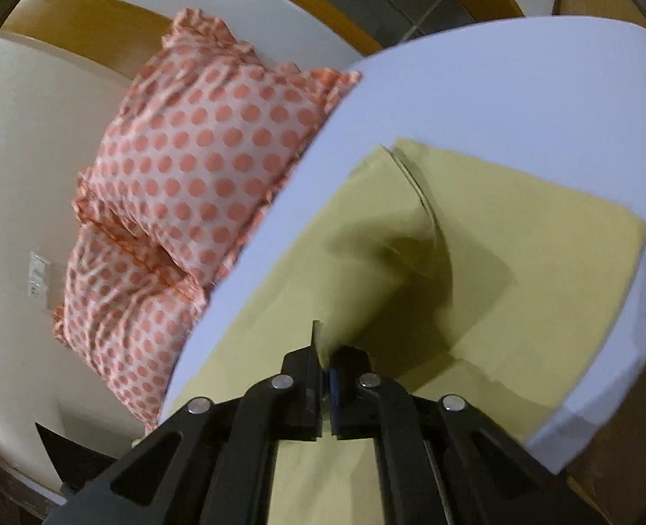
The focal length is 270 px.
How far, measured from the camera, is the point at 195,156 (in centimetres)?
34.2

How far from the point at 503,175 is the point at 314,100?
0.351m

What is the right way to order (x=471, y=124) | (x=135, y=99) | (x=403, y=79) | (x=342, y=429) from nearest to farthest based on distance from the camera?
(x=342, y=429) → (x=471, y=124) → (x=403, y=79) → (x=135, y=99)

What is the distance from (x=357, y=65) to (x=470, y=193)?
44.4cm

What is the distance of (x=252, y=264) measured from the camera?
0.337 meters

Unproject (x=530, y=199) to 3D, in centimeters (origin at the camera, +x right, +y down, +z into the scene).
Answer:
(9.4, -2.8, 9.2)

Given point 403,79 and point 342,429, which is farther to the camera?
point 403,79

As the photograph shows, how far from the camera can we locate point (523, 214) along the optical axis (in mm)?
94

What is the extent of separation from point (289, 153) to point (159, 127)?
0.226 m

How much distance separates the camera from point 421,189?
14.5 cm

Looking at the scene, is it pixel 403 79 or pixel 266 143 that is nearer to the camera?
pixel 403 79

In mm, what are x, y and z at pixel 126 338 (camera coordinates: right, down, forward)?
(-447, 174, 472)

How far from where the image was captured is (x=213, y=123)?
33.4 centimetres

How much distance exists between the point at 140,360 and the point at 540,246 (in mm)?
663

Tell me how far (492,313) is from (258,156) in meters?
0.357

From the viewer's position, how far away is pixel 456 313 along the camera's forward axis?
10.6 centimetres

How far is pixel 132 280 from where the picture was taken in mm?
492

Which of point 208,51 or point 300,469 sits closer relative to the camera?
point 300,469

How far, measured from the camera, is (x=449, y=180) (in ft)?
0.446

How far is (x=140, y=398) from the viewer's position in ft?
1.552

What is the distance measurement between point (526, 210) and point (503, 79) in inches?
4.72

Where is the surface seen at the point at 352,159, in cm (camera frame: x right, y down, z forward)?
(2.8, -9.8, 24.4)

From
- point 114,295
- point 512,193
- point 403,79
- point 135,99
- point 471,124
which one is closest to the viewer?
point 512,193
